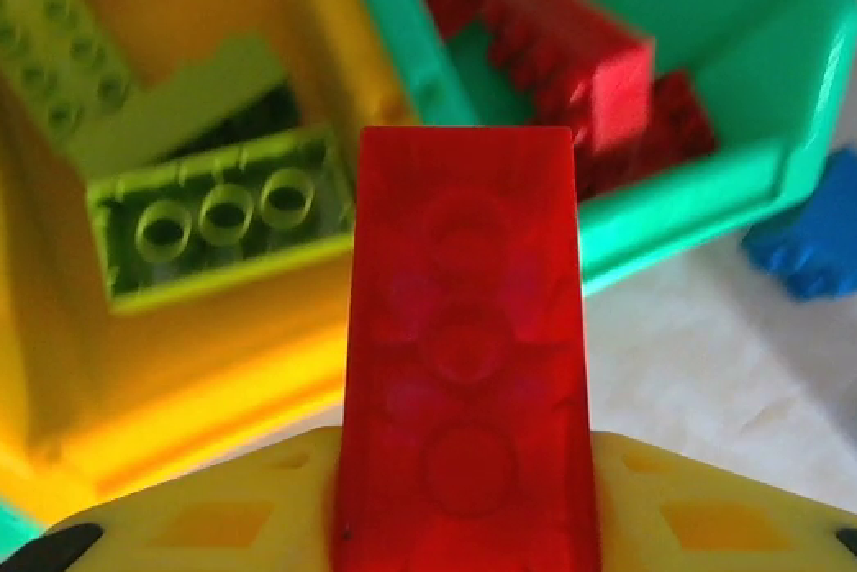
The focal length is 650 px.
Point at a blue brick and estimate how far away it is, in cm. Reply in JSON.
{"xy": [829, 246], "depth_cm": 20.5}
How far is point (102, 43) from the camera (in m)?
0.198
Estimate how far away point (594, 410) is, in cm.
21.7
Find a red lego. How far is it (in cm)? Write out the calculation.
Location: (466, 500)
Edges: (348, 367), (584, 367)
Size in the image = 584 - 348 = 236 px
Real size: about 3.1 cm
Depth = focal length * real size / size in the image = 650 * 3.1 / 236 = 8.5 cm
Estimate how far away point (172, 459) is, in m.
0.166
